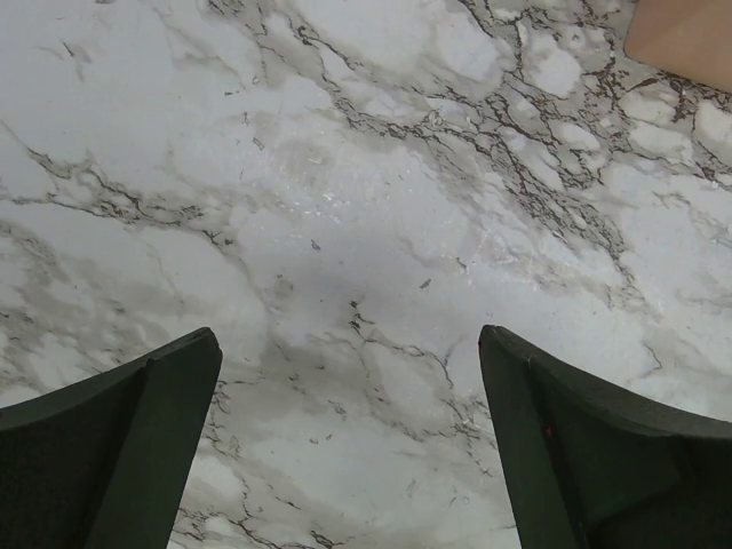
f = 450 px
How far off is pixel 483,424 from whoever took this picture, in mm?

It's 223 millimetres away.

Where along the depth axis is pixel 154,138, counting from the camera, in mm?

It's roughly 204 millimetres from the lens.

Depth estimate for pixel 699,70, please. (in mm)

It's 203 millimetres away.

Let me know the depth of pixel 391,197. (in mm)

Approximately 211 millimetres.

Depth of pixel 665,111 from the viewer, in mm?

Close to 213 millimetres.

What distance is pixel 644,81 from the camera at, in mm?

It's 211 millimetres away.

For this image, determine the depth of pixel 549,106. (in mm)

Close to 211 millimetres.

